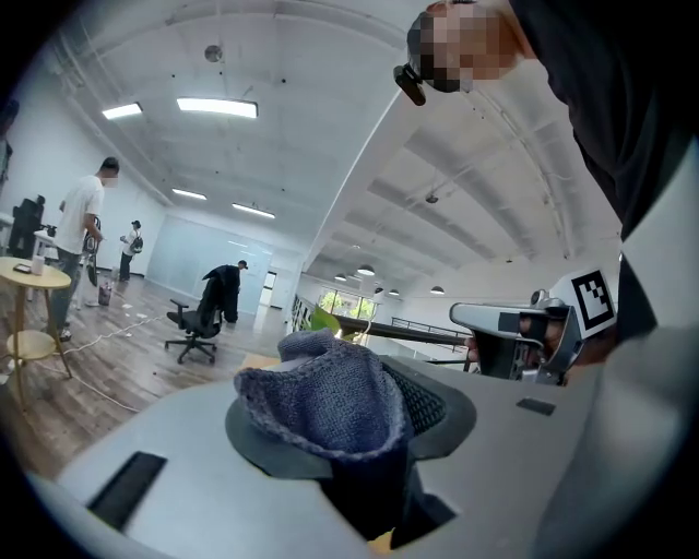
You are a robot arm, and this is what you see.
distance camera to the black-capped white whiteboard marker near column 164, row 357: Not in frame
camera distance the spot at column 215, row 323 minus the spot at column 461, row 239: -2.48 m
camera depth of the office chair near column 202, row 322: 1.36 m
